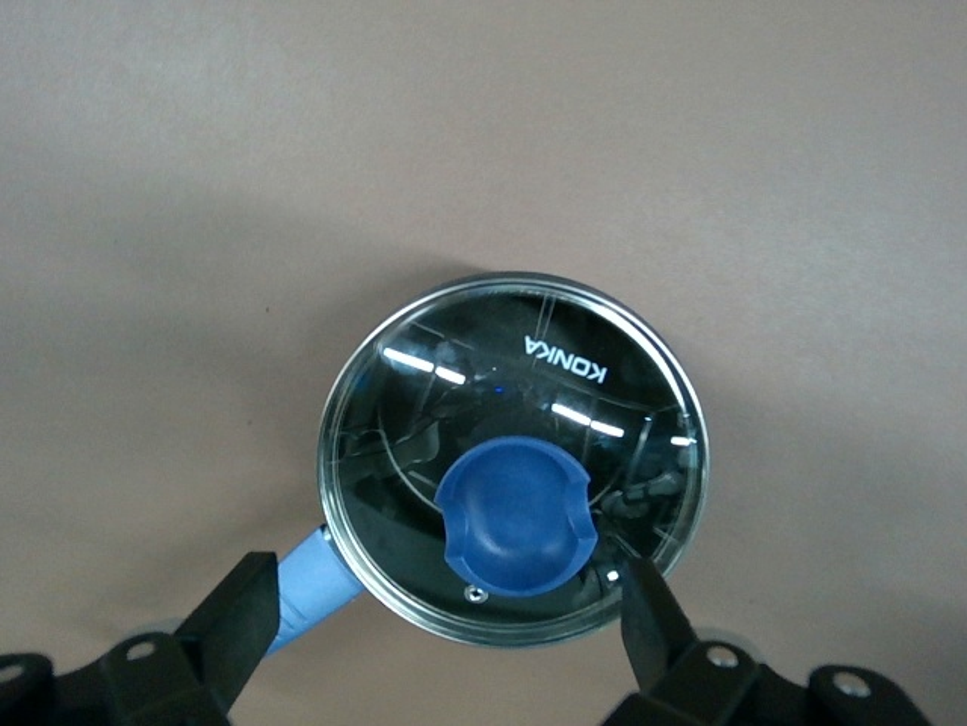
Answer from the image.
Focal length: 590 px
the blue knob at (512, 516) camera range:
212 millimeters
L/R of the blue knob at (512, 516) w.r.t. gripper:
right
